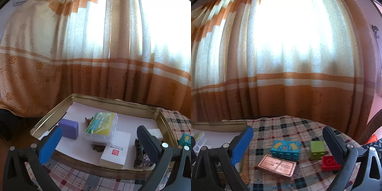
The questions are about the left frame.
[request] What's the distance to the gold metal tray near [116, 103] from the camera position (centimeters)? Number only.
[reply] 26.4
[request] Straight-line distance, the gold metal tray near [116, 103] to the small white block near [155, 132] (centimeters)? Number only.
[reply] 14.1
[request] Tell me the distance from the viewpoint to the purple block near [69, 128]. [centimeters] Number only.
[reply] 16.3
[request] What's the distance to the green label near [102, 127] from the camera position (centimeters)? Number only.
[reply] 15.2
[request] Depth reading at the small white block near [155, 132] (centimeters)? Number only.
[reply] 16.5
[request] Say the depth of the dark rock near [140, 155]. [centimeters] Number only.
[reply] 11.1
